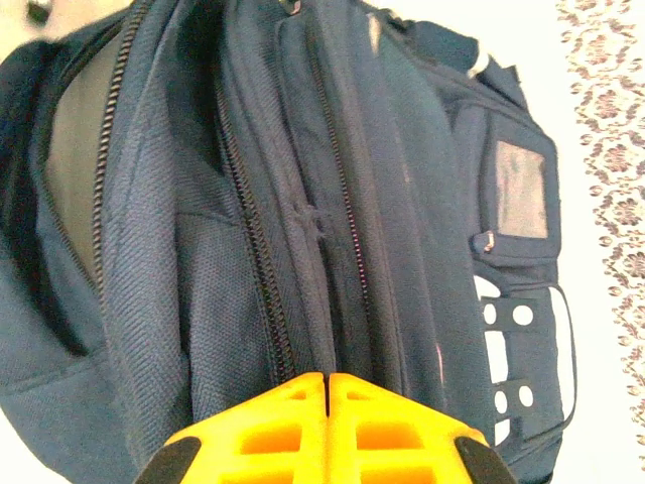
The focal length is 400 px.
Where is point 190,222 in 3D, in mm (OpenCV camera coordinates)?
(-35, -6, 105)

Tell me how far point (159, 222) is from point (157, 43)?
46 mm

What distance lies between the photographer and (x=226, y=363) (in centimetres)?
9.9

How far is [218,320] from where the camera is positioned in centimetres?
10.0

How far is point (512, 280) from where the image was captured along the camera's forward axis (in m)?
0.33

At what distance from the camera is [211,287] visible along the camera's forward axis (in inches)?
4.01

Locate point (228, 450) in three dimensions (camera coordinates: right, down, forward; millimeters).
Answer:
(-15, 32, 61)

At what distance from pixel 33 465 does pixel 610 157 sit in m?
0.56

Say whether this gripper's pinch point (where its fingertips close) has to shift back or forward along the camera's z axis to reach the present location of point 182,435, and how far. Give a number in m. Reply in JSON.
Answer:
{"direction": "back", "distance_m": 0.028}

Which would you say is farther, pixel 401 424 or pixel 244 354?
pixel 244 354

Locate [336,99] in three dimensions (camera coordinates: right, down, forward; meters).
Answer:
(0.004, -0.045, 0.122)

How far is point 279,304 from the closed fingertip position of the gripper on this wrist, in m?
0.03

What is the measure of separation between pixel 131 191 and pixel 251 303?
0.04 meters

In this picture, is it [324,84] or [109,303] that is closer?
[109,303]

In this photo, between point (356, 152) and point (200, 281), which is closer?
point (200, 281)

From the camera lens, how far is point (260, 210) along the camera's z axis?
0.11m

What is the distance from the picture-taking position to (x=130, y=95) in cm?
9.6

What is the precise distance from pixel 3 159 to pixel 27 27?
0.10 meters

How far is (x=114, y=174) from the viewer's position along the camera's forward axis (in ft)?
0.30

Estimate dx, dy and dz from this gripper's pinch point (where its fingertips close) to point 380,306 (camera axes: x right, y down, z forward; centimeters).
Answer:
(1.7, -1.7, 2.7)

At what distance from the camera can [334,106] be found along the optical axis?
12.3cm

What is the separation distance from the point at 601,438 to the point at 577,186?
31.7 cm

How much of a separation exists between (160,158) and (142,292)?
3.2 centimetres

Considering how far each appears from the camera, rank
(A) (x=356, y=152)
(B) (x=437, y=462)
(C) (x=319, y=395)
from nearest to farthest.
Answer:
(B) (x=437, y=462) → (C) (x=319, y=395) → (A) (x=356, y=152)

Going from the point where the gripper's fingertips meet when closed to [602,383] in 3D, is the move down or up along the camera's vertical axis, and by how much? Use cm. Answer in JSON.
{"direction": "down", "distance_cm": 13.4}

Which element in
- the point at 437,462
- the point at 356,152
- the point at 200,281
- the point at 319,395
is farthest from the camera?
the point at 356,152

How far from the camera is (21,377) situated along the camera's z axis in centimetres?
15.2
